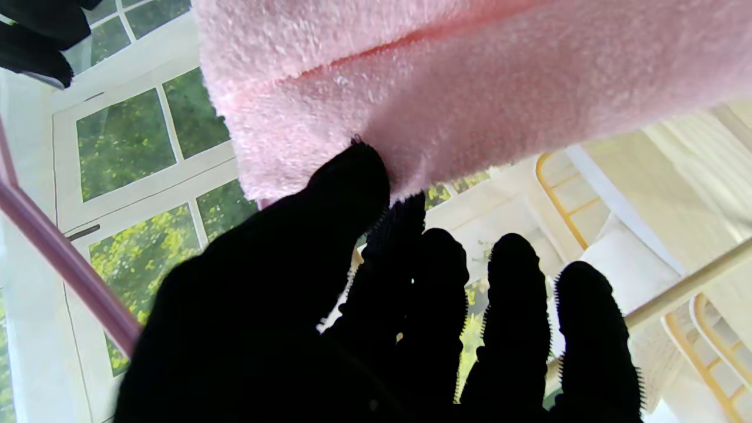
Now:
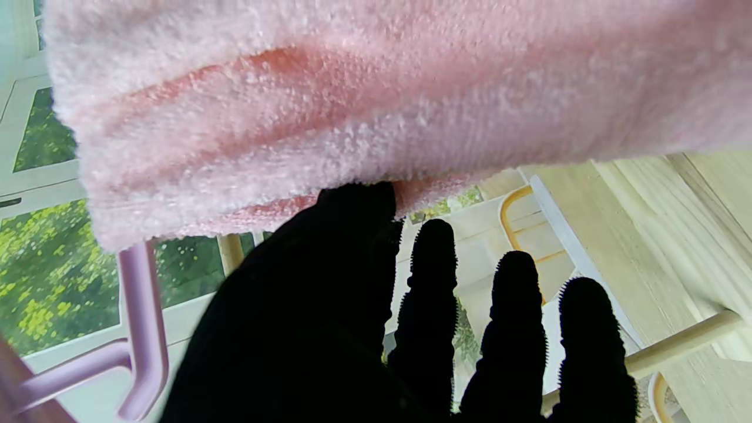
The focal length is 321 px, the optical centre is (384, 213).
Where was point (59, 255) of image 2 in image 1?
[150, 269]
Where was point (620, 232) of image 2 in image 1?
[659, 174]
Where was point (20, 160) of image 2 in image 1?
[86, 190]
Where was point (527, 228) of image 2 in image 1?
[563, 182]
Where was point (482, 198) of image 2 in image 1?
[515, 159]
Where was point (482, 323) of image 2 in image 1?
hidden
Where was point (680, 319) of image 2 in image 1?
[719, 243]
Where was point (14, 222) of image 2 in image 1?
[101, 247]
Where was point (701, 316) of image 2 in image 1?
[741, 237]
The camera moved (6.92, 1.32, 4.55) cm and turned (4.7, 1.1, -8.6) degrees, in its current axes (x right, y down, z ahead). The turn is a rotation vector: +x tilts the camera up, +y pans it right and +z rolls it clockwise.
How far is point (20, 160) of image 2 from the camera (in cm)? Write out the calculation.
Match in image 1: (86, 190)
Lens distortion: too large to triangulate
Depth by eye: about 53.6 cm
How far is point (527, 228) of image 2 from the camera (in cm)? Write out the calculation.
Match in image 1: (563, 182)
Lens distortion: small
Without the rotation = (563, 182) rotated by (-4.7, -1.1, 8.6) degrees = (555, 235)
Parallax in x = 555 - 527 = 28 px
Pixels from centre = 555 - 384 = 171 px
Depth = (focal length * move right - pixels from centre * move ahead) / parallax = (321 * 6.92 - 171 * 4.55) / 28 = (2221.32 - 778.05) / 28 = 1443.27 / 28 = 51.5 cm
